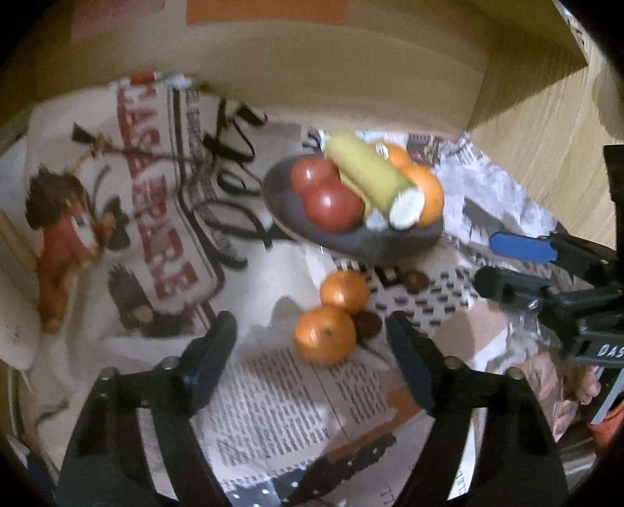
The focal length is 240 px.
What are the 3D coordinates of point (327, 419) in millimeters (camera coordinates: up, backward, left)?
(-96, -113, -9)

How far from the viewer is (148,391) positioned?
51 millimetres

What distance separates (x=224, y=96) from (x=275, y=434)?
1.159ft

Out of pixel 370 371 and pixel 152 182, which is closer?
pixel 370 371

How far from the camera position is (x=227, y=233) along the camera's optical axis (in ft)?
0.664

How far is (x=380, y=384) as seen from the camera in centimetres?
13.1

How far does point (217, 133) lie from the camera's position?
0.667ft

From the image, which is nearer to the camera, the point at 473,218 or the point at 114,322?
the point at 114,322

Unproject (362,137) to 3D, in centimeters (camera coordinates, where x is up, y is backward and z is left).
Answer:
(18.6, -35.2, -8.1)

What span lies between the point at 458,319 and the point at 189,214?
0.862ft

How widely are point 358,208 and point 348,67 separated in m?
0.241

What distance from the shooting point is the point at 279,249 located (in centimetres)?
20.0

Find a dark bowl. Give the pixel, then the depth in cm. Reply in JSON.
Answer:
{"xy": [363, 242], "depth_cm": 20.5}

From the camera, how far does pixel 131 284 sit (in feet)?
0.508

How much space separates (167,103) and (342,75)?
0.800ft

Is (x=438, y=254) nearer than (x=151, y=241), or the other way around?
(x=151, y=241)

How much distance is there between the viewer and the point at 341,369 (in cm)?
13.8

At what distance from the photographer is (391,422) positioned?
112 millimetres
